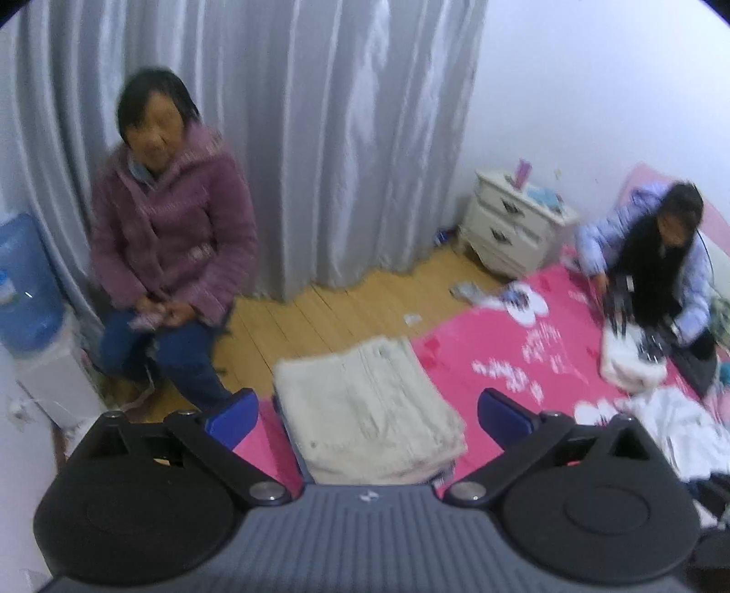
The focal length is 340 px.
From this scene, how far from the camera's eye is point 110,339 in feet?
2.193

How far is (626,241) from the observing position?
91.6 centimetres

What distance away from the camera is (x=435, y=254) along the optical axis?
1839 millimetres

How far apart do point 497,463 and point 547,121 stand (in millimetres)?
1952

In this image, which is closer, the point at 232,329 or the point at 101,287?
the point at 101,287

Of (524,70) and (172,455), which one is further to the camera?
(524,70)

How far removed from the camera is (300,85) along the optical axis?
0.944 metres

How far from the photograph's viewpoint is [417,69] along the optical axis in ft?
3.632

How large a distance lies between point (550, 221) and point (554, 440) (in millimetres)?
1560

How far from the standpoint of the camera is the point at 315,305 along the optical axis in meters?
1.437

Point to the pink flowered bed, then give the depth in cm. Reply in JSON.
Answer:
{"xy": [525, 365], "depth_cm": 77.3}

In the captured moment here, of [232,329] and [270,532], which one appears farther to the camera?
[232,329]

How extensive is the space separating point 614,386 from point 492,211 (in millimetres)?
1103

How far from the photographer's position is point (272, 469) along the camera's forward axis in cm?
51.1

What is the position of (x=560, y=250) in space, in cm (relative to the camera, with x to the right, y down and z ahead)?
(95.4, -32.5, 148.1)

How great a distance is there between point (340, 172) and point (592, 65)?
142.4 centimetres

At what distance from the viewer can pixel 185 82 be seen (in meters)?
0.753

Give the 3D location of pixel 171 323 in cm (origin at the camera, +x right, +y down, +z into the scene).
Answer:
(-44.7, 1.6, 69.7)
